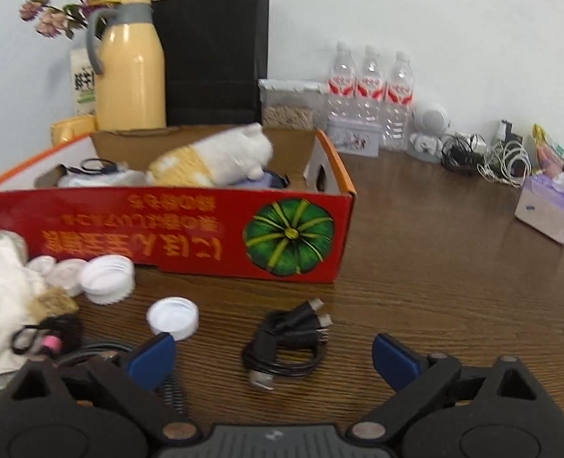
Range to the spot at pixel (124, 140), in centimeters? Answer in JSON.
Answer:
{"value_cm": 39.8}
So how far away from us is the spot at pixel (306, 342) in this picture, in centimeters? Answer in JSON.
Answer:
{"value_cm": 17.1}
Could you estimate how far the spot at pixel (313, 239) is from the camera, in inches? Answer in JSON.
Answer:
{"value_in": 8.3}
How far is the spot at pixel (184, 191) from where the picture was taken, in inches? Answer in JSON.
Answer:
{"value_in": 7.7}
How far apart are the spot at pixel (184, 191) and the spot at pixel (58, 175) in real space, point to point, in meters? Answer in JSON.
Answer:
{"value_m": 0.248}
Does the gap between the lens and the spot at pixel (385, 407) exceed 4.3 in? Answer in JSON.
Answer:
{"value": false}
